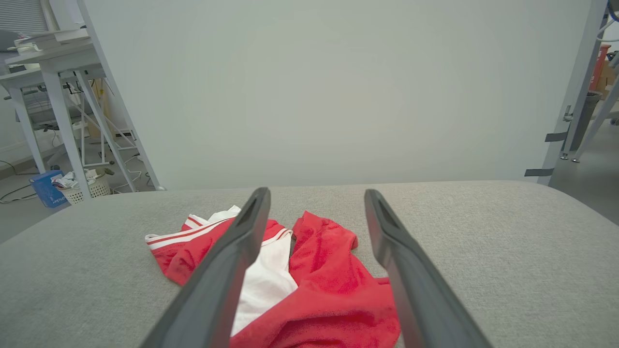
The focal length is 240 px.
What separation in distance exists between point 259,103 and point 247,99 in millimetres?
34

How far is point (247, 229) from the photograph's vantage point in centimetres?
8.6

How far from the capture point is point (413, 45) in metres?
0.52

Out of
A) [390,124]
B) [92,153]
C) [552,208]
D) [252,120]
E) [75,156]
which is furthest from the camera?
[92,153]

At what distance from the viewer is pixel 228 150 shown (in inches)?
28.79

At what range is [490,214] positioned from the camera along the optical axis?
34.1 cm

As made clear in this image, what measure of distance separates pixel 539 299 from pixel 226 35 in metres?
0.73

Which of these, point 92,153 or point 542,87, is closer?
point 542,87

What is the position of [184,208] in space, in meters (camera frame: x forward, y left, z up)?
(0.447, 0.236, -0.067)

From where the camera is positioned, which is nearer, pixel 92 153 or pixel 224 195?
pixel 224 195

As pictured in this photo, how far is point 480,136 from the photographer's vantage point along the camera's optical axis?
0.57m

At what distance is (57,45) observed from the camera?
762 mm

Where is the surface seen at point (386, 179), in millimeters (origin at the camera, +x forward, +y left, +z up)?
(664, -215, -19)

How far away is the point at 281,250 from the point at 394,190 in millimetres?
262

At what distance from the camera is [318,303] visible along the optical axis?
0.588ft

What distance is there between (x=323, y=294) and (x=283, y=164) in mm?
542

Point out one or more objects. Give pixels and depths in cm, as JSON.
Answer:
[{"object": "garment", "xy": [319, 271], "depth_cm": 22.9}]

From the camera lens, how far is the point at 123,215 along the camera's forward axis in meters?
0.45
